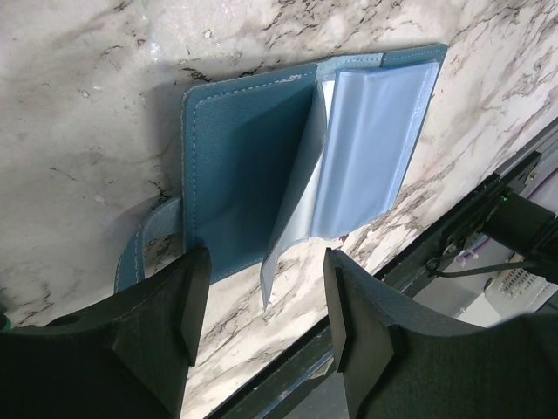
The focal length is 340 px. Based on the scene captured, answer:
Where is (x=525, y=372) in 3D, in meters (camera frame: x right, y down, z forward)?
(0.024, 0.016, 0.033)

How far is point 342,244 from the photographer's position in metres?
0.25

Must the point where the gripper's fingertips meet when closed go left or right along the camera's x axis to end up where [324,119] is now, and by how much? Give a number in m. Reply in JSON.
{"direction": "right", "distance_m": 0.024}

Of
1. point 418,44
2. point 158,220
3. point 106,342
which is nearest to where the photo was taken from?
point 106,342

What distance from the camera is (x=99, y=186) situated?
0.370ft

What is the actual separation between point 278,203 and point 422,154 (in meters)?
0.14

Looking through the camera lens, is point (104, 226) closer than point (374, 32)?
Yes

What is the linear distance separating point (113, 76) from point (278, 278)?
0.15m

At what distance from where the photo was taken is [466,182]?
0.34 meters

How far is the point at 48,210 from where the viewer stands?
10.7 cm

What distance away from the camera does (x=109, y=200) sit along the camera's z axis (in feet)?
0.39

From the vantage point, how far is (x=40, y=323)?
127 millimetres

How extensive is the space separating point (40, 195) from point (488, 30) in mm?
253

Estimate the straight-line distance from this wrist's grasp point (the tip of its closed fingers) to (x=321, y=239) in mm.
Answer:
81

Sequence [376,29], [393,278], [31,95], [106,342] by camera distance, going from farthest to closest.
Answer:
1. [393,278]
2. [376,29]
3. [31,95]
4. [106,342]

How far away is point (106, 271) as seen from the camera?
0.437ft

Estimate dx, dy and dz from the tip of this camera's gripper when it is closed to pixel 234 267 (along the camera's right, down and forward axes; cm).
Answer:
(-1.6, 0.7, 1.6)

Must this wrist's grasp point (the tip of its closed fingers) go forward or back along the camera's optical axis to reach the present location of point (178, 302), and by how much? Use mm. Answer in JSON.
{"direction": "back", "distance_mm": 45}

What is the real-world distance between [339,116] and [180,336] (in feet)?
0.36

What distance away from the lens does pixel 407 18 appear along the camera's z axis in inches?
6.28

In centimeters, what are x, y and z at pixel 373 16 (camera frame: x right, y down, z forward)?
(3.9, -8.5, 14.6)

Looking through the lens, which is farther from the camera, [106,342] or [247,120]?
[247,120]

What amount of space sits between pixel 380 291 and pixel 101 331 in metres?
0.07

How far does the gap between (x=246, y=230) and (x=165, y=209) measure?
38 mm

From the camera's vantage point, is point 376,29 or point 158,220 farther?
point 376,29

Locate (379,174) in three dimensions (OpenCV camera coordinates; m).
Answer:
(0.057, -0.023, 0.198)

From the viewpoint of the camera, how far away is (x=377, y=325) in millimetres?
71
